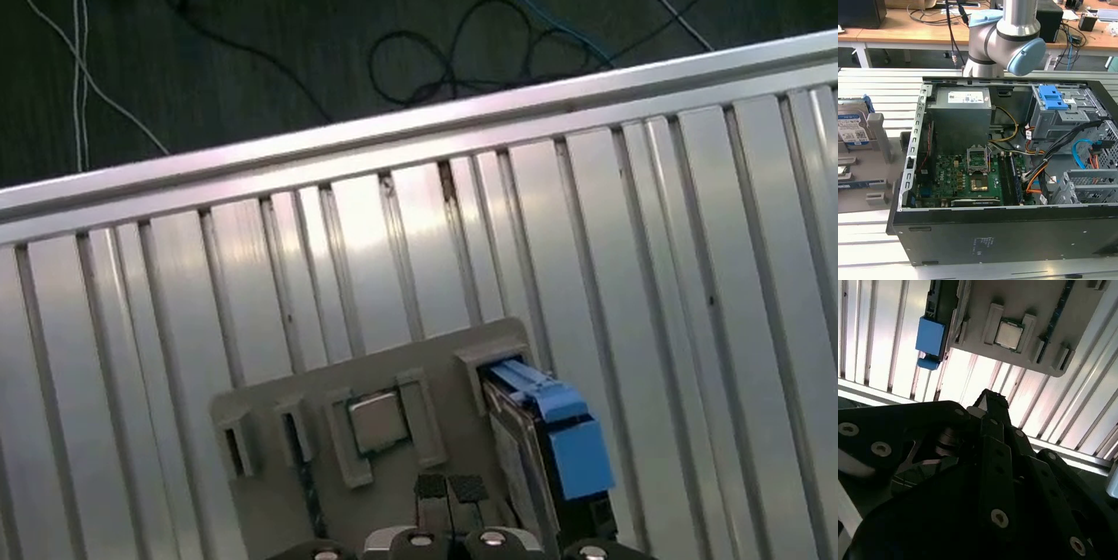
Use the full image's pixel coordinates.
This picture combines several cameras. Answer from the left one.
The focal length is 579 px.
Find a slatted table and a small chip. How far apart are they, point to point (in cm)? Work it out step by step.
Slatted table: pixel (674, 287), depth ≈ 38.6 cm
Small chip: pixel (378, 420), depth ≈ 35.7 cm
Offset across the image ≈ 21.4 cm
Depth offset = 38.6 − 35.7 = 2.9 cm
Distance = √(offset across the image² + depth offset²) = √(21.4² + 2.9²) = 21.6 cm
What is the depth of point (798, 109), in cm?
39.2
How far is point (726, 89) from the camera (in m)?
0.390
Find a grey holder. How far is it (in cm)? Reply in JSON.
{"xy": [275, 513], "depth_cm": 36.2}
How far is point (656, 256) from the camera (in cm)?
38.7
